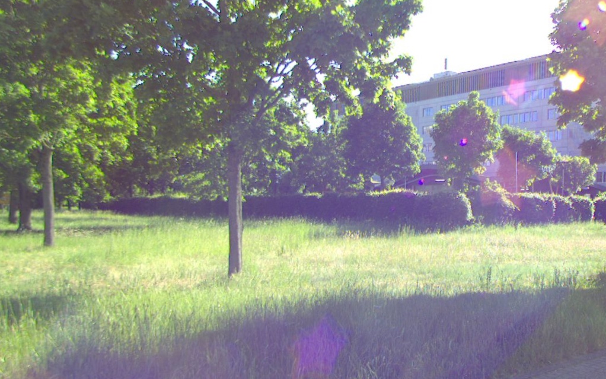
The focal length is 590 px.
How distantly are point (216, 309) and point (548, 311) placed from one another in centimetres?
358

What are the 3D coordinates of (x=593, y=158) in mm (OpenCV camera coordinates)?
(6322, -665, 12229)

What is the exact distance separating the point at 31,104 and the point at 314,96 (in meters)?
8.31

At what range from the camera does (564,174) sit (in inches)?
1677

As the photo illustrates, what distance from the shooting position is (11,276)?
11.2 metres

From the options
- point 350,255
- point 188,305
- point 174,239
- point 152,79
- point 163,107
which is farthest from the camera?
point 174,239

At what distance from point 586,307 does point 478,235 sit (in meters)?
19.9

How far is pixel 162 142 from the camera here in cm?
1003

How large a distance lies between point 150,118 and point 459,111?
26669 mm

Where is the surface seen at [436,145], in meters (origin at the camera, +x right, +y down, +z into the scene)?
(8.19, -2.61, 35.53)

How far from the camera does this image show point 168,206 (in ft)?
197

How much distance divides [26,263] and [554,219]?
29992 mm

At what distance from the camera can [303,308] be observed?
621 centimetres

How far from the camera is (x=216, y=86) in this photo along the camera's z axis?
10.5 metres

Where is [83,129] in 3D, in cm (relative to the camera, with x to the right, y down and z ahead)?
(-628, -167, 1809)

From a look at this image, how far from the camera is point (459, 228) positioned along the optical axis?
3006 centimetres

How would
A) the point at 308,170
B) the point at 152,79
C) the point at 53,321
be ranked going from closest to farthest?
the point at 53,321 < the point at 152,79 < the point at 308,170

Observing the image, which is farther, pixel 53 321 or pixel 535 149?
pixel 535 149

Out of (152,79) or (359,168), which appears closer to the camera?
(152,79)

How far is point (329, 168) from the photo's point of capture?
4510 cm

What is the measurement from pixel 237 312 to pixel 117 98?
12354mm

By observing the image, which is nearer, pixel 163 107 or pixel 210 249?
pixel 163 107

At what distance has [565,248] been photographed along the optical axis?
63.3 feet
